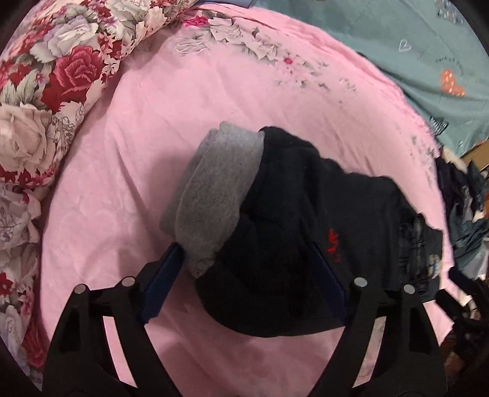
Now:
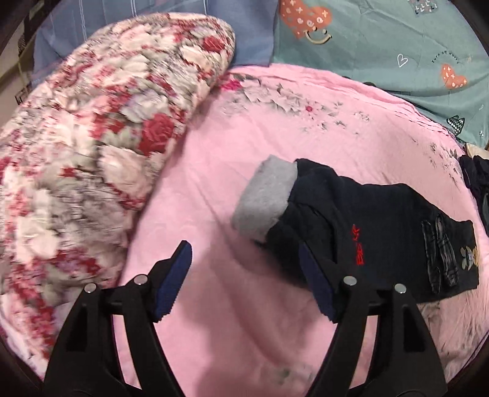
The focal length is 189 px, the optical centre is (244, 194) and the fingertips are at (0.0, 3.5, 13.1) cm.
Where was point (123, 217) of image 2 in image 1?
[24, 206]
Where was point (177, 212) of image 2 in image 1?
[93, 189]
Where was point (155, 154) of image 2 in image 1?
[69, 105]
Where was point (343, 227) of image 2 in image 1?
[320, 230]
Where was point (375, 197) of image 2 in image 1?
[358, 190]
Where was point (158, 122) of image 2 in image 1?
[77, 58]
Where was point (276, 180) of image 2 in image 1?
[236, 157]
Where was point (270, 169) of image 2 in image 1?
[229, 141]
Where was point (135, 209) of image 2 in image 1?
[44, 186]
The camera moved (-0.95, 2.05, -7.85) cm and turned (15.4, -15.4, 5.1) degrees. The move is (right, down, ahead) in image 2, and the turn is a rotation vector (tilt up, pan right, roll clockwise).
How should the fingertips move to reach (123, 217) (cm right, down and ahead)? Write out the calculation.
Match in image 1: (24, 206)
Lens distortion: too large to triangulate
Estimated depth ≈ 18.0 cm
Right of the camera ≈ -13.6 cm
Down from the camera ≈ 2.6 cm
Offset = (right, down, depth) - fingertips = (-13.6, 2.6, 18.0) - (0.0, 3.5, 13.1) = (-13.6, -0.9, 4.9) cm
Would the fingertips close on that exact spot? no
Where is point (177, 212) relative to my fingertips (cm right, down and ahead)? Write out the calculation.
Match in image 1: (93, 189)
Lens distortion: large, but it mostly cancels out here
Corrected for the turn = (93, 189) rotated by (-15.4, 15.4, -5.1) degrees = (162, 248)
Disparity in y = 248 - 212 = 36 px
Pixels from centre = 248 - 194 = 54 px
Depth = (focal length × move down - pixels from centre × move ahead) / disparity = (189 × 2.05 - 54 × (-7.85)) / 36 = (387.45 - (-423.9)) / 36 = 811.35 / 36 = 22.5 cm
Right of the camera ≈ -8.3 cm
Down from the camera ≈ 2.3 cm
Offset = (right, down, depth) - fingertips = (-8.3, 2.3, 22.5) - (0.0, 3.5, 13.1) = (-8.3, -1.2, 9.4) cm
Would the fingertips close on that exact spot? no
